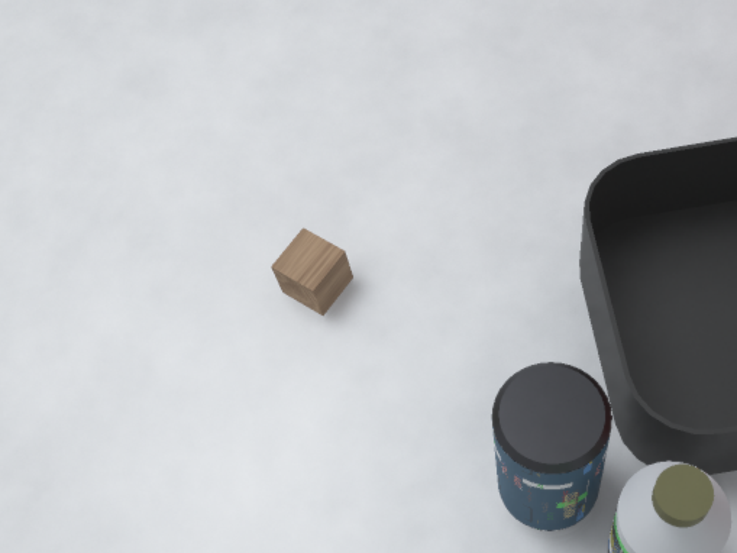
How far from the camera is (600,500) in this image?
25.07 inches

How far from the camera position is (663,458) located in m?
0.62

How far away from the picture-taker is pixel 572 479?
0.54 metres

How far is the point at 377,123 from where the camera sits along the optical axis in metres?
0.81

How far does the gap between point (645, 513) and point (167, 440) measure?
1.112 ft

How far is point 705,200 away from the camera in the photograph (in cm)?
72.5

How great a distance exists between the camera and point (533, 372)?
0.56 metres

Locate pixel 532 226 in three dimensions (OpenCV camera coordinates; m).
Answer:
(0.122, -0.037, 0.746)

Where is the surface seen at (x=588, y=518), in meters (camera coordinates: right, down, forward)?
(0.141, 0.156, 0.632)

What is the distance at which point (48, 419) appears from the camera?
724mm

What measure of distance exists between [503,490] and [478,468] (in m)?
0.05

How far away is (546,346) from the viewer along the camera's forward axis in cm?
69.6

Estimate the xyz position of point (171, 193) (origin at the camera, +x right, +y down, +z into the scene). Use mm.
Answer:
(-154, -65, 808)

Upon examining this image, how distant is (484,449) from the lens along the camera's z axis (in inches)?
26.20
